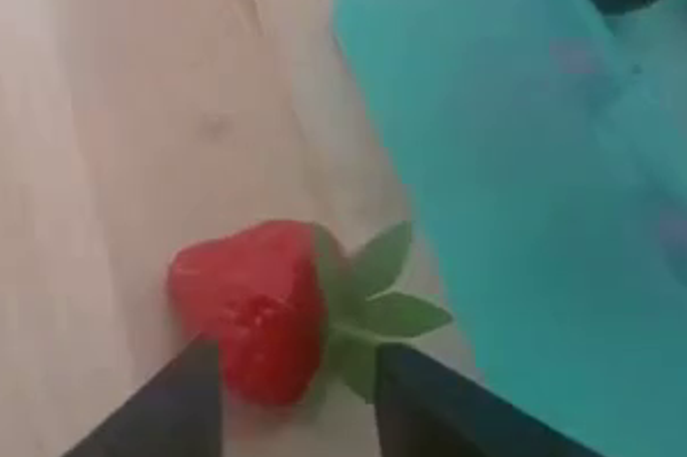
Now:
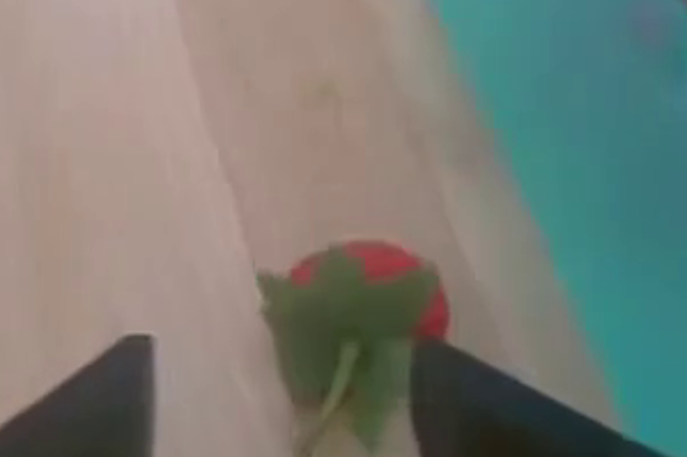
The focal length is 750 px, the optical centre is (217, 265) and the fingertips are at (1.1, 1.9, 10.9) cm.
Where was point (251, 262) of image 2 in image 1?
[116, 294]
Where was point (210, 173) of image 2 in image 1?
[78, 199]
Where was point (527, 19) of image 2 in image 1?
[441, 52]
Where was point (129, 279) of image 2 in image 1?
out of view
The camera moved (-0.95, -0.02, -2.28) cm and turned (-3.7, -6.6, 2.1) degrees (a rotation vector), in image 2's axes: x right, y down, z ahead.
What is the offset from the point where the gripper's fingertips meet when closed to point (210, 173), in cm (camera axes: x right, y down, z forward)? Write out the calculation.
In image 1: (78, 199)
Lens distortion: small
Corrected for the turn = (78, 199) rotated by (3.7, 6.6, -2.1) degrees = (162, 155)
Disparity in x = 162 - 210 = -48 px
Pixels from centre = 162 - 217 = -55 px
Depth = (focal length · move right - pixels from centre · move ahead) / disparity = (750 · (-0.95) - (-55) · (-2.28)) / (-48) = (-712.5 - 125.4) / (-48) = -837.9 / (-48) = 17.5 cm
Right of the camera = (x - centre x) · depth / focal length = (210 - 217) · 17.5 / 750 = -0.2 cm
Down from the camera = (y - centre y) · depth / focal length = (173 - 265) · 17.5 / 750 = -2.1 cm
From the fingertips = (right, down, depth) - fingertips = (-0.2, -2.1, 17.5) - (1.1, 1.9, 10.9) = (-1.3, -4.0, 6.6) cm
If I closed now, would that point be between the fingertips? no
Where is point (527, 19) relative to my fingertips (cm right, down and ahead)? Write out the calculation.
In image 1: (441, 52)
Lens distortion: small
Corrected for the turn = (441, 52) rotated by (3.7, 6.6, -2.1) degrees = (535, -22)
Disparity in y = -22 - 19 = -41 px
Pixels from centre = -22 - 265 = -287 px
Depth = (focal length · move down - pixels from centre · move ahead) / disparity = (750 · (-0.02) - (-287) · (-2.28)) / (-41) = (-15 - 654.36) / (-41) = -669.36 / (-41) = 16.3 cm
Right of the camera = (x - centre x) · depth / focal length = (527 - 217) · 16.3 / 750 = 6.7 cm
Down from the camera = (y - centre y) · depth / focal length = (19 - 265) · 16.3 / 750 = -5.3 cm
From the fingertips = (right, down, depth) - fingertips = (6.7, -5.3, 16.3) - (1.1, 1.9, 10.9) = (5.6, -7.2, 5.4) cm
If I closed now, would that point be between the fingertips? no
